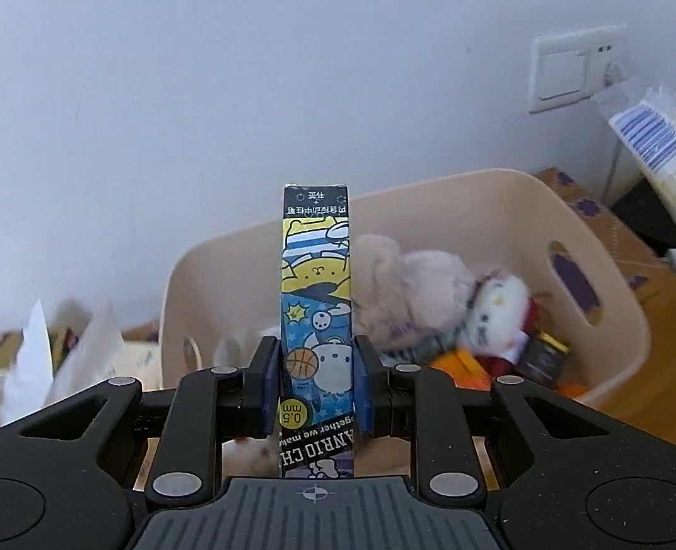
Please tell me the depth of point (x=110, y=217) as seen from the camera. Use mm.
382 millimeters

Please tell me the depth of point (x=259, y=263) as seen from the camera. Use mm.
388 millimeters

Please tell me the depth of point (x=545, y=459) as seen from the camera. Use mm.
66 millimeters

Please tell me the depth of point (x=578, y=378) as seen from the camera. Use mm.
341 millimeters

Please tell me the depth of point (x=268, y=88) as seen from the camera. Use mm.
359 millimeters

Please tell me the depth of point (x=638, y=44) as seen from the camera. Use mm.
456 millimeters

